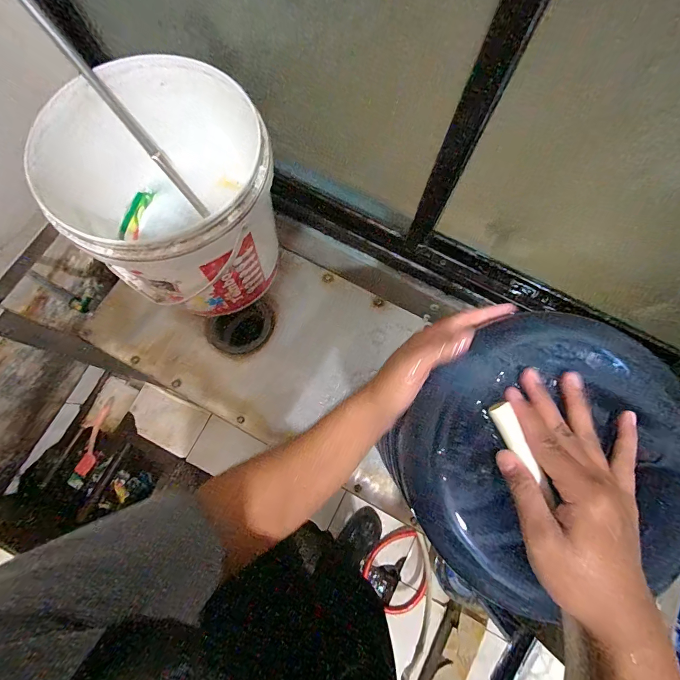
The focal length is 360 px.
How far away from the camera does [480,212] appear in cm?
106.9

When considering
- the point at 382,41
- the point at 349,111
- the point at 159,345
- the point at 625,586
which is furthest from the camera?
the point at 159,345

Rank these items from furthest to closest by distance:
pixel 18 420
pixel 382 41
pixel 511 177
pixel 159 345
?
pixel 18 420 > pixel 511 177 > pixel 159 345 > pixel 382 41

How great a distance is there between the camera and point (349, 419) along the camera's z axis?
1.144 feet

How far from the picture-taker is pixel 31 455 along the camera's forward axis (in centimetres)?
122.6

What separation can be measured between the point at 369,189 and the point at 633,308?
68.1 centimetres

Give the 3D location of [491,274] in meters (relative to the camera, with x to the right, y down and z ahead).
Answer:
(0.298, -0.128, 0.707)

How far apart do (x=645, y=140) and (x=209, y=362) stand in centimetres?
103.1

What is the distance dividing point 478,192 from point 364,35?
60.0cm

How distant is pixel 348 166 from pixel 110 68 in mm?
390

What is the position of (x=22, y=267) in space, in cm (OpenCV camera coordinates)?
(-49.4, -11.3, 56.0)

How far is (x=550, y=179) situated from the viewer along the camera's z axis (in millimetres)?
929

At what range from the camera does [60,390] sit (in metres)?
1.205

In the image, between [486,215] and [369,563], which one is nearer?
[486,215]

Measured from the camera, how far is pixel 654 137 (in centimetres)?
76.1

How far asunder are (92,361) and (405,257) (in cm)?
115.9

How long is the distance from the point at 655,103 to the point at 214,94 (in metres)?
0.871

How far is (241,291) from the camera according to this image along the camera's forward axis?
0.665 m

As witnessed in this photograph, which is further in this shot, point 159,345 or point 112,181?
point 159,345

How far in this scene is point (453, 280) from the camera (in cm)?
74.7

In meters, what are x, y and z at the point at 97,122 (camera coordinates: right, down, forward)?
(-0.374, -0.336, 0.557)

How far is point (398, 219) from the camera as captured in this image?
733 mm

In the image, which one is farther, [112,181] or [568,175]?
[568,175]
